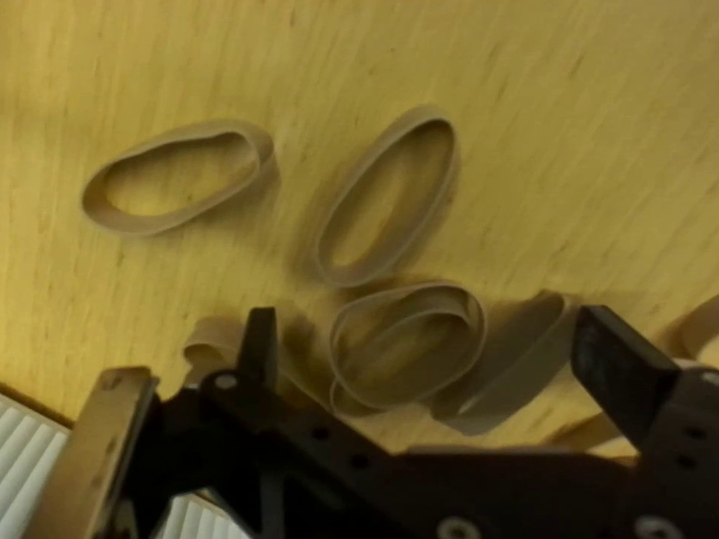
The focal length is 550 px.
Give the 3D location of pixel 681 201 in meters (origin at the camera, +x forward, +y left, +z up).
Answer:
(0.154, -0.087, 0.018)

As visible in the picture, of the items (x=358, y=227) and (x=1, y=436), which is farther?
(x=1, y=436)

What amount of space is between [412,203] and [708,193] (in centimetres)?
7.9

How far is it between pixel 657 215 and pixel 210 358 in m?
0.140

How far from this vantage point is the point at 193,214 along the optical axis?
15.6cm

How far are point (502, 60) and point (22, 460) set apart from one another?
0.194 meters

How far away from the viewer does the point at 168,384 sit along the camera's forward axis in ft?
0.631

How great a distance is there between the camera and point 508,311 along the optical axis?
0.172m

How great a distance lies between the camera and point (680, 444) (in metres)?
0.089

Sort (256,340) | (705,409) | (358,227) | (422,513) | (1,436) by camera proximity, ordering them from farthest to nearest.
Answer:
(1,436), (358,227), (256,340), (705,409), (422,513)

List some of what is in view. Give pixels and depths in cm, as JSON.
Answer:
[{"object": "table", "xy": [638, 135], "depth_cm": 14.6}, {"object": "rounded coil", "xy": [401, 308], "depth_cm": 17.3}]

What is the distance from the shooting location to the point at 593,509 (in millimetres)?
82

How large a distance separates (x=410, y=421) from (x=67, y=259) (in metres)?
0.127

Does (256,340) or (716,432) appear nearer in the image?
(716,432)

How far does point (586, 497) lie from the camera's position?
8.4 centimetres

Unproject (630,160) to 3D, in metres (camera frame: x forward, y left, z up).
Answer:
(0.149, -0.071, 0.029)

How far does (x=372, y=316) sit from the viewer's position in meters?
0.176

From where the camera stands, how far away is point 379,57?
0.457ft
